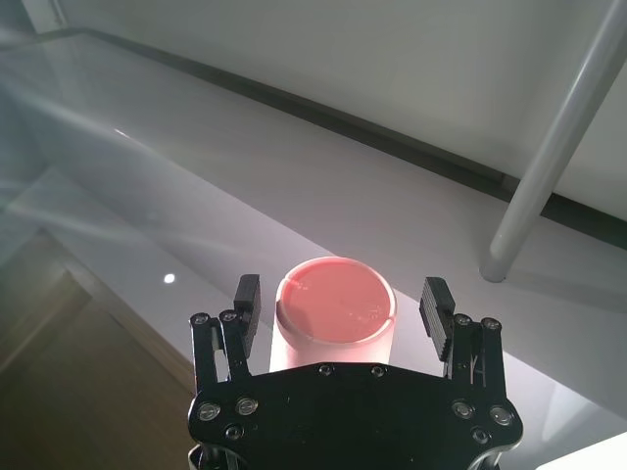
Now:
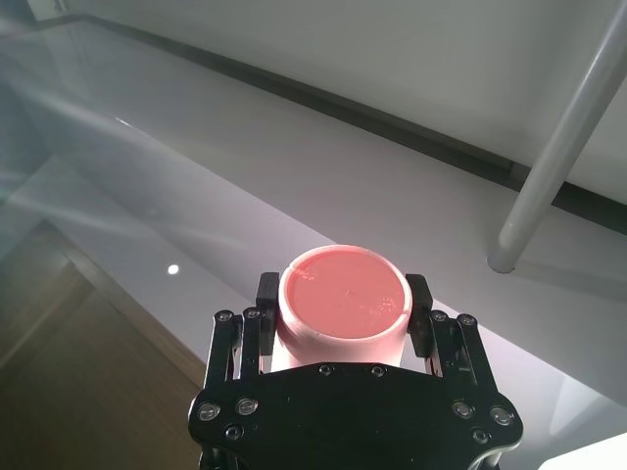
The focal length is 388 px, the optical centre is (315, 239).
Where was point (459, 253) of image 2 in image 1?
[453, 262]
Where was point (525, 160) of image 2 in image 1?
[515, 172]
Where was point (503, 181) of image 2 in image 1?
[494, 193]
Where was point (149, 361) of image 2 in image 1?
[146, 370]
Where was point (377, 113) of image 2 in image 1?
[372, 125]
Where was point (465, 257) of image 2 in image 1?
[458, 266]
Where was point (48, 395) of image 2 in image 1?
[44, 404]
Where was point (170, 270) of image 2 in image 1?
[167, 279]
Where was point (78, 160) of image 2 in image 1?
[77, 169]
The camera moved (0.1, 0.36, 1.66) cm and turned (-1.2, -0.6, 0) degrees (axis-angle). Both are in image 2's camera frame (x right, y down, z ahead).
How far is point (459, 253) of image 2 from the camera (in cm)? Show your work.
Same point in image 1: (453, 262)
Lens distortion: small
Corrected for the turn = (453, 262) rotated by (1.2, 0.6, 0) degrees = (457, 254)
Disparity in x = 457 - 459 = -2 px, too small to triangulate
Estimated depth: about 71.6 cm
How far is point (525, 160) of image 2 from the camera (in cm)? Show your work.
Same point in image 1: (515, 172)
Lens distortion: small
Corrected for the turn = (515, 172) rotated by (1.2, 0.6, 0) degrees = (521, 163)
Disparity in x = 521 - 525 = -4 px, too small to triangulate
Estimated depth: about 78.1 cm
